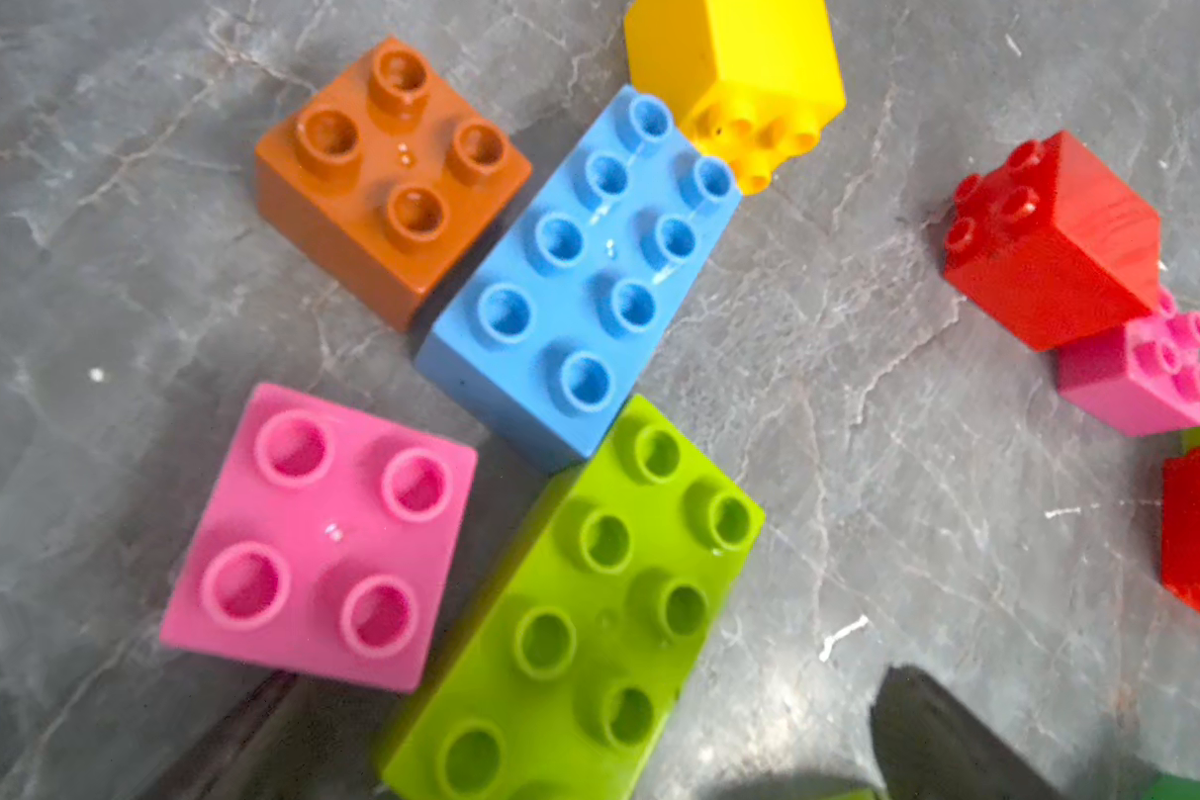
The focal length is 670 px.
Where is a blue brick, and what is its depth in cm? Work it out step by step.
Pixel: (539, 346)
Edges: (517, 219), (662, 334)
Span in pixels = √((662 − 517)² + (334 − 219)²) = 185 px
Actual span ≈ 3.0 cm
Depth = focal length × actual span / span in pixels = 670 × 3.0 / 185 = 10.9 cm
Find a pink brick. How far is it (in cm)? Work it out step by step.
Pixel: (309, 588)
Edges: (205, 510), (444, 577)
Span in pixels = √((444 − 205)² + (577 − 510)²) = 248 px
Actual span ≈ 3.1 cm
Depth = focal length × actual span / span in pixels = 670 × 3.1 / 248 = 8.4 cm
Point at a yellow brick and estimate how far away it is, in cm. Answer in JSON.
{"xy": [724, 25], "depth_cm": 12.9}
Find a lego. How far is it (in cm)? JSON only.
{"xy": [513, 750], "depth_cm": 9.0}
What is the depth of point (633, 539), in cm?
10.4
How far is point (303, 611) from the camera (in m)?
0.084
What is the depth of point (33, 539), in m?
0.091
